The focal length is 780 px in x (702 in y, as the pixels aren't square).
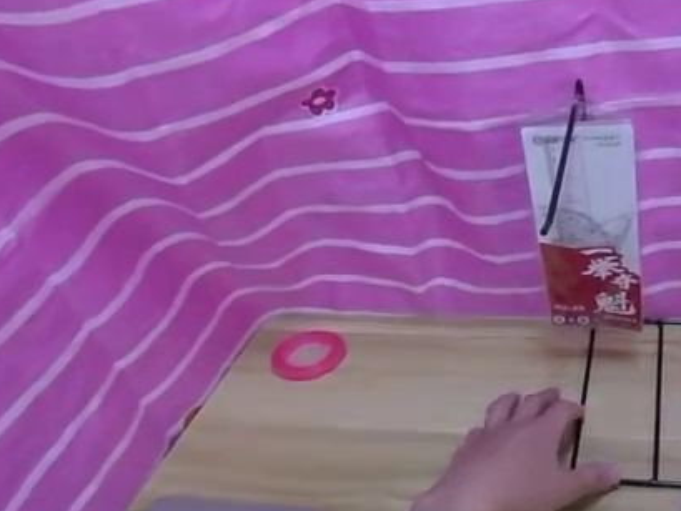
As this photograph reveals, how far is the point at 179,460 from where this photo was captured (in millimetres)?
685

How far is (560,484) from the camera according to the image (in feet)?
1.699

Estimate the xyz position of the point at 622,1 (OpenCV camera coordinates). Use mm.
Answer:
(199, -206, 533)

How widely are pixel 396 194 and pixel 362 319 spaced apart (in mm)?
161

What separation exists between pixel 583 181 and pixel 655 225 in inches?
4.80

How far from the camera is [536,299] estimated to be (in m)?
0.724

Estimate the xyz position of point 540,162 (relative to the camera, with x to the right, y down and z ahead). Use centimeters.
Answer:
(14.5, -7.7, 56.0)

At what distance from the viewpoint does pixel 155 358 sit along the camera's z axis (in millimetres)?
702

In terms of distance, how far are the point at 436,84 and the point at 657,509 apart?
1.272 feet

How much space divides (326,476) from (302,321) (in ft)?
0.734

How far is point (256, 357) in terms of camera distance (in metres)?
0.793

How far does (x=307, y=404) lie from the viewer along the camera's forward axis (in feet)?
2.332

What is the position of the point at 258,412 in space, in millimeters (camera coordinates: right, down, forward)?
(-67, 150, 713)

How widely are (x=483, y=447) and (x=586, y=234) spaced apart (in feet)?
0.647

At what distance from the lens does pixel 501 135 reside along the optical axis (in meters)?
0.590

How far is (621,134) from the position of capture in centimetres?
52.9

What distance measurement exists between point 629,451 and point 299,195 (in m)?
0.369

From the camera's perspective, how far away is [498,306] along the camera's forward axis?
748 millimetres
